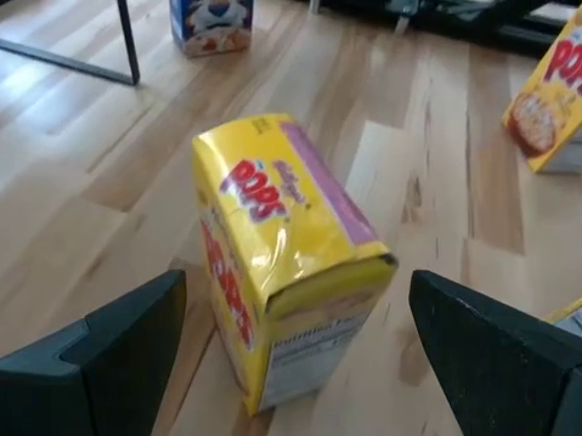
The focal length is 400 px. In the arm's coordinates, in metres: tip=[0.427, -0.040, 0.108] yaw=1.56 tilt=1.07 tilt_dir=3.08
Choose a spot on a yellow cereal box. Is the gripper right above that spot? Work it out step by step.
Yellow cereal box: pixel (283, 261)
Spot straight below the gripper: (303, 289)
Error right in the picture ≈ -0.007 m
Error up in the picture ≈ 0.003 m
Picture right, in the arm's axes = (cos(yaw), sin(yaw)) = (cos(1.56), sin(1.56)) = (0.011, 1.000)
Picture up, in the arm's axes = (-sin(yaw), cos(yaw)) = (-1.000, 0.011)
Move = error right × picture right + error up × picture up = -0.007 × (0.011, 1.000) + 0.003 × (-1.000, 0.011) = (-0.003, -0.007) m
New position = tip + move = (0.427, -0.040) + (-0.003, -0.007) = (0.424, -0.047) m
Length of the move = √((-0.003)² + (-0.007)²) = 0.008 m
Lined up (within 0.02 m)? 0.008 < 0.02, so yes
